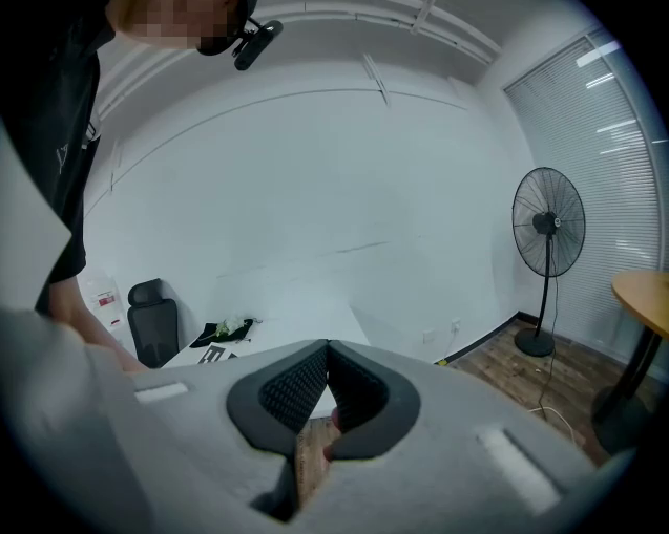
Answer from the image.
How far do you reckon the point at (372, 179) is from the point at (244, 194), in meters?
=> Straight line: 0.720 meters.
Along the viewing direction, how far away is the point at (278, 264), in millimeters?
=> Depth: 830 millimeters.
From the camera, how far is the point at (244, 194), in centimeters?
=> Around 75.9 centimeters.
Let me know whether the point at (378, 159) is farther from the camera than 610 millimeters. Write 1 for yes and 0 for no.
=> 1
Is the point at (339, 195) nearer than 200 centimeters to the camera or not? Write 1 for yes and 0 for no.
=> 1
